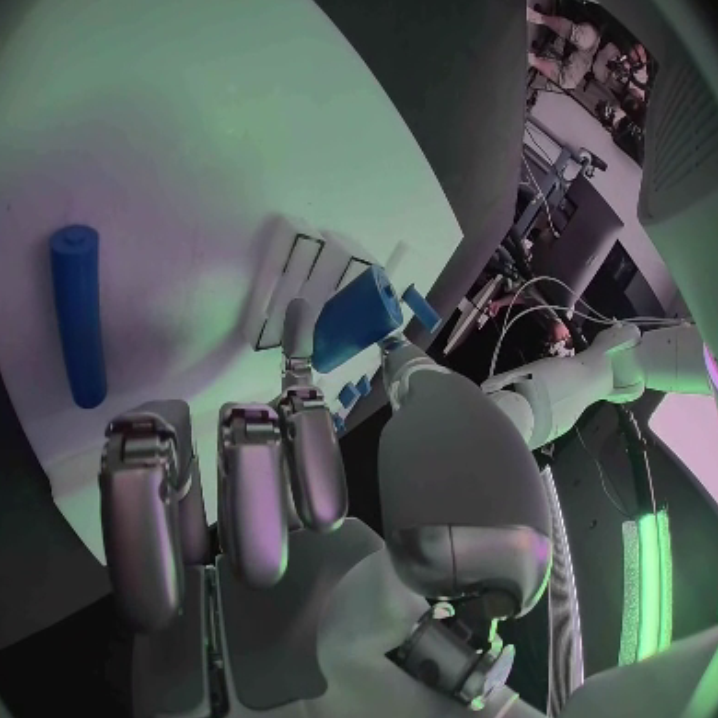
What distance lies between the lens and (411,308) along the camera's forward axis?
24.1 centimetres

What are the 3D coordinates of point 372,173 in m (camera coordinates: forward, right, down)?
(0.120, 0.008, -0.079)

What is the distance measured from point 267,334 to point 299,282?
2.6cm

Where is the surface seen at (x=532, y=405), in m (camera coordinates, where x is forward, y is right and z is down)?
(0.338, 0.277, 0.055)

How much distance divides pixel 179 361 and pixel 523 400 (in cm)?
41.8

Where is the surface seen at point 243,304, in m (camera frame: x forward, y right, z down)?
(0.109, -0.054, -0.021)

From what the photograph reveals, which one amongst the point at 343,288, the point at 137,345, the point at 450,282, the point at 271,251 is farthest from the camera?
the point at 450,282

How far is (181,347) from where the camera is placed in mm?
93

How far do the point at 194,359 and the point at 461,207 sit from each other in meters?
0.273

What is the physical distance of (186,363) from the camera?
101 mm

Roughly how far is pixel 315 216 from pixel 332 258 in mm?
18

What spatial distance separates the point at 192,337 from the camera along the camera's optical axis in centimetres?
9.5

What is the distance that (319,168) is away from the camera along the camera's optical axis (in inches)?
3.74

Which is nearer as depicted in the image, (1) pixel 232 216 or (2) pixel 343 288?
(1) pixel 232 216

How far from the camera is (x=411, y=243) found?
20.1cm

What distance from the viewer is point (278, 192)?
8.8 centimetres

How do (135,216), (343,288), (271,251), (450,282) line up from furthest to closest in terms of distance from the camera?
1. (450,282)
2. (343,288)
3. (271,251)
4. (135,216)

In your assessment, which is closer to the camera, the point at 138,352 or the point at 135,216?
the point at 135,216

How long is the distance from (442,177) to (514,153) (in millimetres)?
201

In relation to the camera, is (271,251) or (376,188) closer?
(271,251)

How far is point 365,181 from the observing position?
0.391 ft

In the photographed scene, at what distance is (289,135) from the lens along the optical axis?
76mm

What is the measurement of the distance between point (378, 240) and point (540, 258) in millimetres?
1462
